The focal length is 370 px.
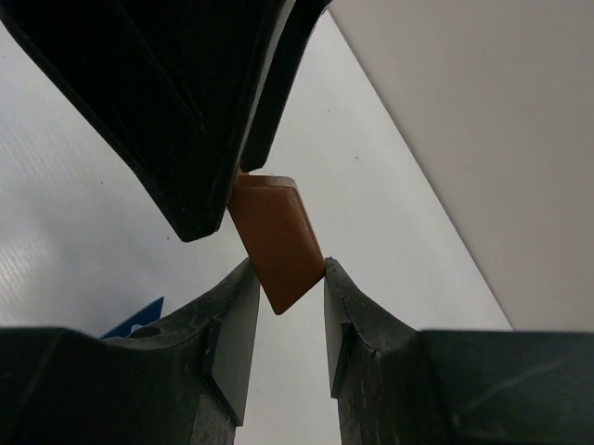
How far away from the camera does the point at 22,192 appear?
0.284m

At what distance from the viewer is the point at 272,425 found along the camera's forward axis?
347 mm

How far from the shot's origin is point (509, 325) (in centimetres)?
67.4

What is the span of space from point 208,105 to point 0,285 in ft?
0.873

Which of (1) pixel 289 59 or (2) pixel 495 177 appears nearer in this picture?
(1) pixel 289 59

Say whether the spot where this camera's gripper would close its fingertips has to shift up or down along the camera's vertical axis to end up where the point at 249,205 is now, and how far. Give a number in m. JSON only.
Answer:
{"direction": "up", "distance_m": 0.024}

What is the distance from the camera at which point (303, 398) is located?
376mm

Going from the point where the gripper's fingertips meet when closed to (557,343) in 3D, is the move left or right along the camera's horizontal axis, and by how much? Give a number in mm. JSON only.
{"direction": "right", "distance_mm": 29}

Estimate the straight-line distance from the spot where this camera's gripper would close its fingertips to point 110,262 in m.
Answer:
0.225

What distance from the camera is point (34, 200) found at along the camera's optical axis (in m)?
0.287

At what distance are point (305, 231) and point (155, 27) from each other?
75mm

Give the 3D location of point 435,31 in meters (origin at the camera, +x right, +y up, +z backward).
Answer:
(0.199, 0.287, -0.552)

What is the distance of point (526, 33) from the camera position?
1.572 feet

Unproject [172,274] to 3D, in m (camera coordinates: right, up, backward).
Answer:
(-0.122, -0.051, -0.334)

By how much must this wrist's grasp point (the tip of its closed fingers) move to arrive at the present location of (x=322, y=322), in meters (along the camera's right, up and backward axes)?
(0.026, -0.099, -0.270)

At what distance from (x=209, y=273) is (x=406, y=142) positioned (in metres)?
0.452

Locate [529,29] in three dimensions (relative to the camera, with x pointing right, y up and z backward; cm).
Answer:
(29.6, 25.2, -47.6)

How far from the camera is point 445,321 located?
0.561 meters

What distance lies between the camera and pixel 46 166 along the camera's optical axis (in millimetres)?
300

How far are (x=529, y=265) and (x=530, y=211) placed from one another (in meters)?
0.102

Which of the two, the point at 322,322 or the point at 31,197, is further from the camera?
the point at 322,322

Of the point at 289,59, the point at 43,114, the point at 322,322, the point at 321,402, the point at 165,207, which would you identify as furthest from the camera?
the point at 322,322

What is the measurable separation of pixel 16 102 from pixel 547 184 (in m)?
0.655

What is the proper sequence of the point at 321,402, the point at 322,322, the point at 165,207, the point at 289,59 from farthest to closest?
the point at 322,322 > the point at 321,402 > the point at 289,59 > the point at 165,207

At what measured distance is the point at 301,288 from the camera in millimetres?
135

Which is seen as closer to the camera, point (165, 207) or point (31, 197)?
point (165, 207)

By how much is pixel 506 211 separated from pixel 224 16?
0.630 metres
